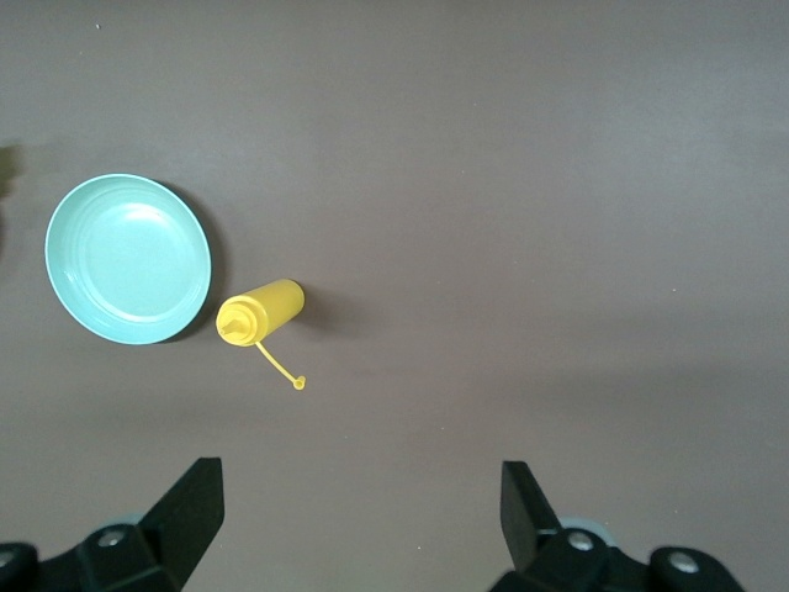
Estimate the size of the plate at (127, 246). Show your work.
True size ≈ 19.9 cm
Edges: (128, 174), (128, 343)
Apparent size = 343 − 174 = 169 px
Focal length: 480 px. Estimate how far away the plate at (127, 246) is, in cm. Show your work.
Depth = focal length × true size / apparent size = 480 × 19.9 / 169 = 56.5 cm
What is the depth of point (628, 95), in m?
0.512
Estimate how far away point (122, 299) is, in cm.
57.8
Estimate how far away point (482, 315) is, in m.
0.561
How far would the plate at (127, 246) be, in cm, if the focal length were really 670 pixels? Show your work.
Depth = focal length × true size / apparent size = 670 × 19.9 / 169 = 78.9 cm
